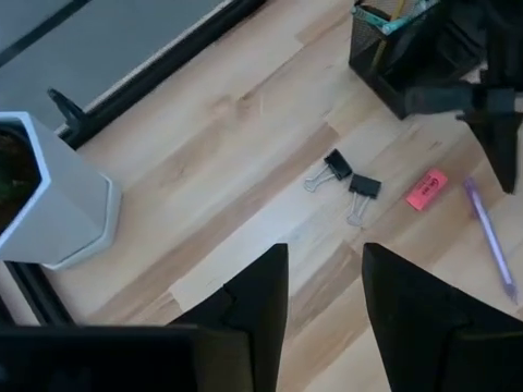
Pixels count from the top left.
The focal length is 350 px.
- Would moving the gripper 44 centimeters in its pointing direction leave it still before the small pink eraser near 424,188? Reply YES or NO.
- NO
- Looking at this frame, should the TCP go left to align with the small pink eraser near 424,188? Reply YES or NO.
- NO
